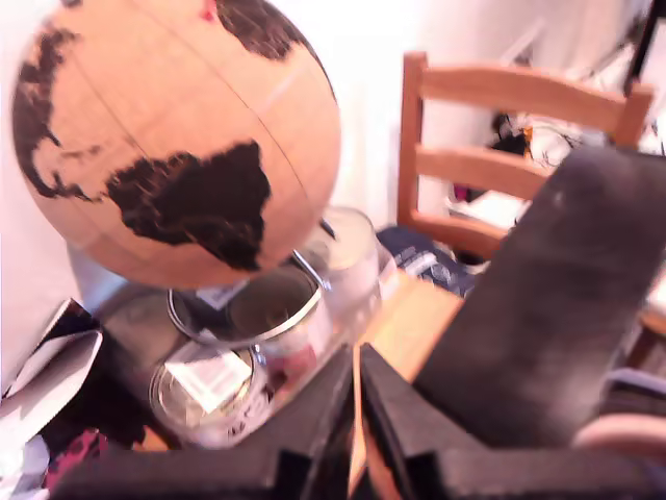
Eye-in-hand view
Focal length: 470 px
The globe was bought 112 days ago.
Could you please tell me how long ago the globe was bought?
112 days ago.
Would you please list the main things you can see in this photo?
I can see a globe, a wooden chair, some clear round containers, a dark flat panel and the dark jaws of a gripper.
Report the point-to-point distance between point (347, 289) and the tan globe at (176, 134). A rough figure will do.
The distance is about 28 cm.
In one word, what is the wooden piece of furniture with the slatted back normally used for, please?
Sitting
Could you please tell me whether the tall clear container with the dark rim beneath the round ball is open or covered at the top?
The container appears to be open at the top.
